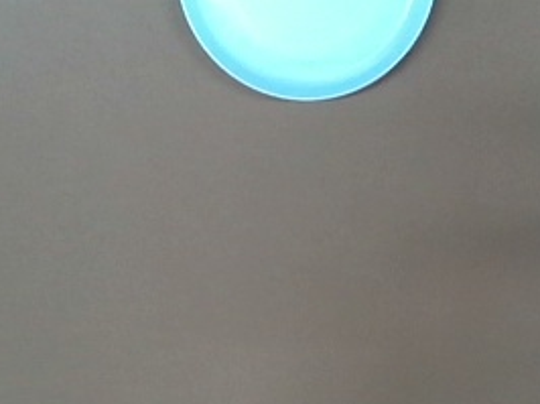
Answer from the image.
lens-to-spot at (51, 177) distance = 630 millimetres
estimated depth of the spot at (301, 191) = 610 millimetres
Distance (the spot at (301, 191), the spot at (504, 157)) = 157 millimetres
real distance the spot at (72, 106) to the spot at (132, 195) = 82 millimetres
